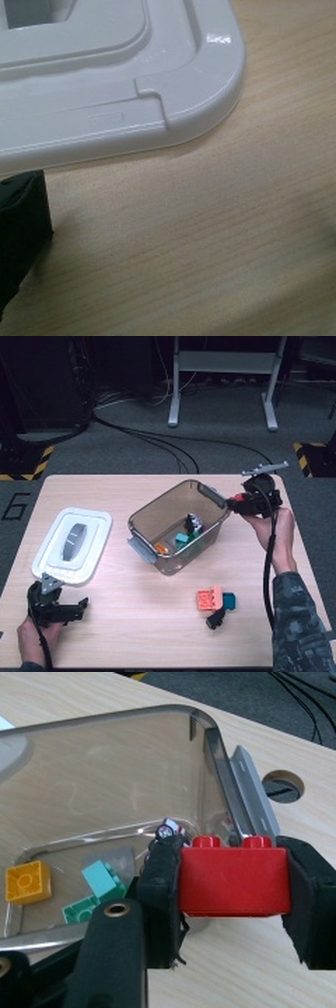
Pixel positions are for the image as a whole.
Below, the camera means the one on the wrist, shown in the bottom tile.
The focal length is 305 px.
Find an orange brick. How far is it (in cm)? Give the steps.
Position in the image: (28, 881)
Edge pixels: (22, 863), (32, 903)
Size in pixels = sqrt((32 - 22)^2 + (903 - 863)^2) = 41 px
Actual size: about 3.8 cm
Distance = focal length * actual size / size in pixels = 305 * 3.8 / 41 = 28.3 cm
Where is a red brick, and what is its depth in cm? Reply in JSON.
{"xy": [233, 879], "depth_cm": 8.8}
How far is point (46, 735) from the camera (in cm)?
22.9
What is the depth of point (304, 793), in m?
0.349
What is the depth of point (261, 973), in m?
0.257
